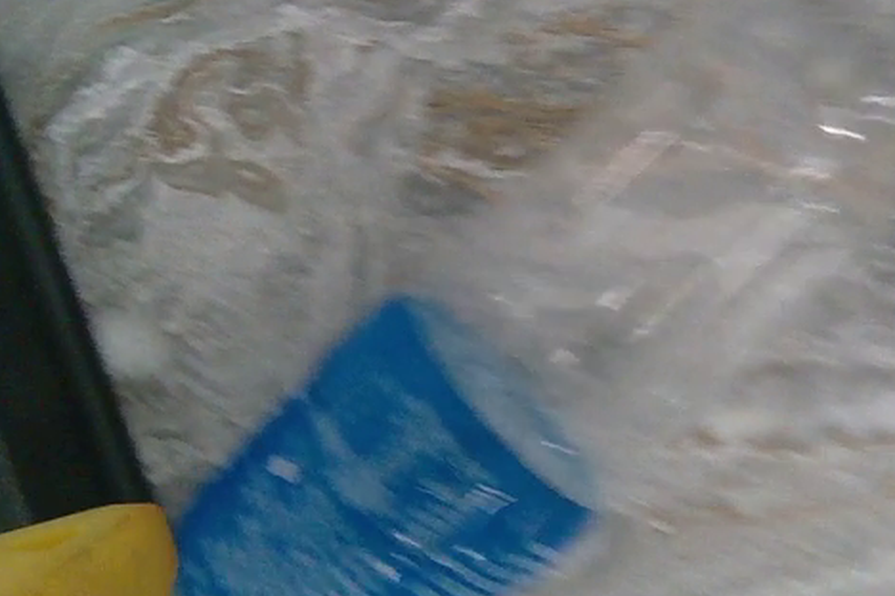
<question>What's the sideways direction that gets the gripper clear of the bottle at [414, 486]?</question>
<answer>Right.</answer>
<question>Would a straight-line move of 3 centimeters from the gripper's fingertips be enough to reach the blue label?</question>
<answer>No.</answer>
